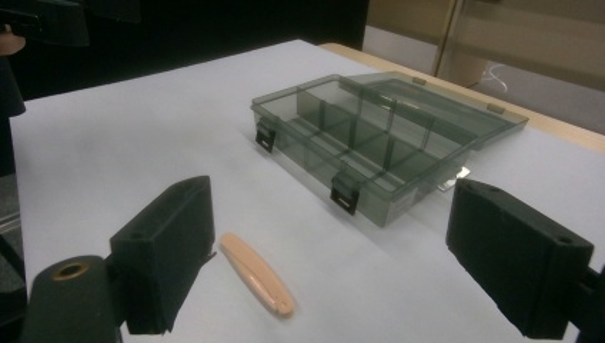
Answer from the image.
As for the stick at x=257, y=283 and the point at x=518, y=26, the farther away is the point at x=518, y=26.
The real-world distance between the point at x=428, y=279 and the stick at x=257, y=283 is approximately 119 mm.
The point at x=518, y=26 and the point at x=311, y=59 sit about 994 mm from each other.
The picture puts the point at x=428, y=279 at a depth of 217 mm.
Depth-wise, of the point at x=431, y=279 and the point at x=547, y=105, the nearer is the point at x=431, y=279.
